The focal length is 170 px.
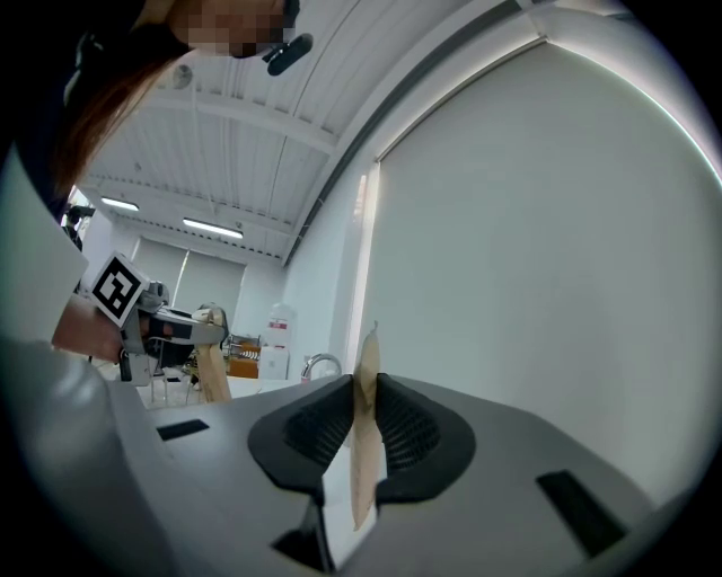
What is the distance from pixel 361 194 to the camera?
3.845 ft

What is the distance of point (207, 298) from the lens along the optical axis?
3.83 m

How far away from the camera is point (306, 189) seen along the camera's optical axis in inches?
86.75

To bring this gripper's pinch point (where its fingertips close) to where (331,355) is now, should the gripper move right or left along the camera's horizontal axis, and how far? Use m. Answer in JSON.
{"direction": "left", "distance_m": 0.104}

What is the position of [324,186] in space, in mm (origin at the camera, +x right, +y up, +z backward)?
(-486, 1281, -1903)

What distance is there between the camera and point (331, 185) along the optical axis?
196.7 cm

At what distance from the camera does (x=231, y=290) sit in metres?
4.18

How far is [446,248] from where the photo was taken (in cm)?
58.7

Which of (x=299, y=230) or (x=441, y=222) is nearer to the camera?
(x=441, y=222)

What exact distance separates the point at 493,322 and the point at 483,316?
0.116ft

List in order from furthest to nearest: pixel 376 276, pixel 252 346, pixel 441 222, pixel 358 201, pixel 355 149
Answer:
pixel 252 346, pixel 355 149, pixel 358 201, pixel 376 276, pixel 441 222

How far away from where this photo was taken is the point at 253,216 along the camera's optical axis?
2.78 m

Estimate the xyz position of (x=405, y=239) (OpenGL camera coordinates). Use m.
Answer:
(0.206, 0.245, -0.803)

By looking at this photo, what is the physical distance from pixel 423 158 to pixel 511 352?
1.05 meters

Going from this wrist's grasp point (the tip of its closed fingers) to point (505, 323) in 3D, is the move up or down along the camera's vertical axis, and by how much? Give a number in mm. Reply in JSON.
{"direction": "down", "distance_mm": 37}

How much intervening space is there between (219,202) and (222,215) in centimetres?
27.0

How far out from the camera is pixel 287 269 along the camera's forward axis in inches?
188.52

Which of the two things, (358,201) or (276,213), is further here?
(276,213)

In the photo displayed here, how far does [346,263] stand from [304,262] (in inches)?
56.89

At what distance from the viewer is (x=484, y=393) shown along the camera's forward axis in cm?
34.9

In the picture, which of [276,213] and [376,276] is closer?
[376,276]

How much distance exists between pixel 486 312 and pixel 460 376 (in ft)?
0.65

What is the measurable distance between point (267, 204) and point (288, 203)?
0.41 meters

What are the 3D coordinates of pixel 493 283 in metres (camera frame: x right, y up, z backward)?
(0.368, 0.017, -0.413)

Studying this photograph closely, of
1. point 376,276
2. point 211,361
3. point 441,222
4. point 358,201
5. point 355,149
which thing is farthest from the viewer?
point 355,149

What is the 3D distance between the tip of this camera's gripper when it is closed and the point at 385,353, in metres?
0.66

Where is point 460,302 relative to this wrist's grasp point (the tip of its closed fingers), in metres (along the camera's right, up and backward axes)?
(0.312, 0.011, -0.383)
